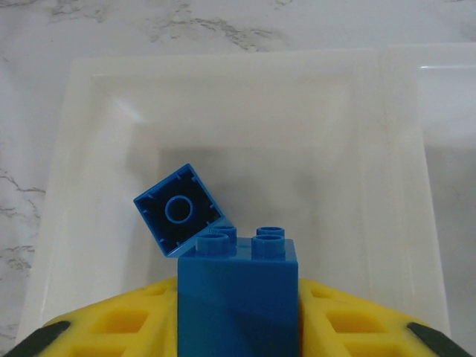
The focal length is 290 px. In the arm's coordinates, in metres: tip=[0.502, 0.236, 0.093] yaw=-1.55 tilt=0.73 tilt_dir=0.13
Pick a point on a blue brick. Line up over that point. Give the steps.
Blue brick: at (238, 279)
Spot straight below the gripper: (239, 293)
Offset right in the image ≈ 0.002 m
Offset up in the image ≈ 0.005 m
Image right, in the arm's axes = (cos(yaw), sin(yaw)) = (cos(-1.55), sin(-1.55)) = (0.021, -1.000)
Image up, in the arm's axes = (-sin(yaw), cos(yaw)) = (1.000, 0.021)
Move = offset right × image right + offset up × image up = 0.002 × (0.021, -1.000) + 0.005 × (1.000, 0.021) = (0.005, -0.002) m
Goal = tip + move = (0.502, 0.236) + (0.005, -0.002) = (0.507, 0.234) m
Distance to move = √(0.005² + (-0.002)²) = 0.005 m
Already lined up (within 0.02 m)? 0.005 < 0.02, so yes
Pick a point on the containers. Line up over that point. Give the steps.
Containers: at (97, 149)
Spot straight below the gripper: (239, 293)
Offset right in the image ≈ -0.060 m
Offset up in the image ≈ 0.054 m
Image right, in the arm's axes = (cos(yaw), sin(yaw)) = (cos(-1.55), sin(-1.55)) = (0.021, -1.000)
Image up, in the arm's axes = (-sin(yaw), cos(yaw)) = (1.000, 0.021)
Move = offset right × image right + offset up × image up = -0.060 × (0.021, -1.000) + 0.054 × (1.000, 0.021) = (0.053, 0.061) m
Goal = tip + move = (0.502, 0.236) + (0.053, 0.061) = (0.555, 0.297) m
Distance to move = √(0.053² + 0.061²) = 0.081 m
Already lined up (within 0.02 m)? 0.081 ≥ 0.02, so no
